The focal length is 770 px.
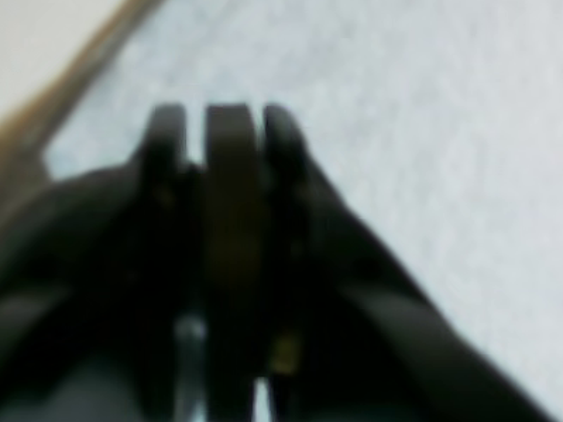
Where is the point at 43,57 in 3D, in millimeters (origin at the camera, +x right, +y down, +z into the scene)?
(-47, -30, 145)

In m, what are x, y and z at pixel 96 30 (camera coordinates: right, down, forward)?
(-0.038, -0.037, 0.154)

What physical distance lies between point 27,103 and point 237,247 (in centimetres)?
6.7

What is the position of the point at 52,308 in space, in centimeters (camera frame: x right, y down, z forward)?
(-2.3, 1.0, 7.6)

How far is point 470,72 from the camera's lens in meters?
0.24

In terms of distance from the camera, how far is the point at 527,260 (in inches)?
9.73

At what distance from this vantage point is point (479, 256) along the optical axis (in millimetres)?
230

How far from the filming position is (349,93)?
7.86 inches

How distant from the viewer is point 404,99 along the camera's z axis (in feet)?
0.70

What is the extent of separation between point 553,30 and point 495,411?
0.763ft

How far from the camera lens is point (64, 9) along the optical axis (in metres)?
0.15

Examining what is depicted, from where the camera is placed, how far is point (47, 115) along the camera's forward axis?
0.14 metres

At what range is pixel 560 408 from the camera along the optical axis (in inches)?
9.83

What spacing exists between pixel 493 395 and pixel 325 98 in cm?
13.3

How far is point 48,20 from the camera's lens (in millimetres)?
146

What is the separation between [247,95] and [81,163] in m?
0.05
